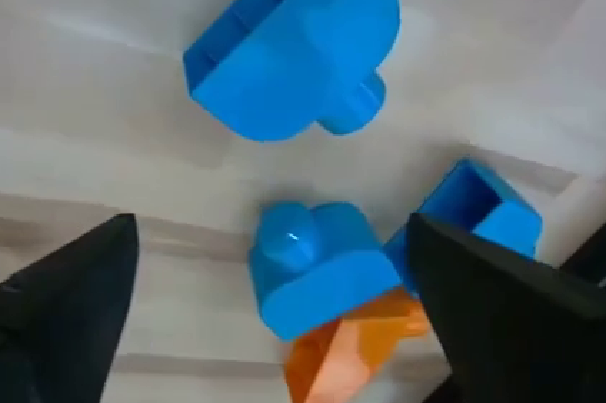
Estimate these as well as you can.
(1) In the approach direction, what's the distance between the fingertips and the orange block @ [338, 355]? Measure in inches. Use a full sentence.
Solution: Ignoring sideways offset, the orange block @ [338, 355] is ahead of the fingertips along the gripper's axis by 3.6 in.
(2) If I want the fingers aimed exactly at the orange block @ [338, 355], how do I shift them without going forward? Measure in inches. Use a full sentence.
Solution: Relative to where the gripper currently aims, the orange block @ [338, 355] lies 1.6 in right and 4.8 in down.
(3) What is the lateral distance, with direction, from the gripper tips to the hollow blue block @ [472, 202]? Measure in inches. Use a full sentence.
Solution: Measured left/right from the fingertips, the hollow blue block @ [472, 202] sits 3.7 in right.
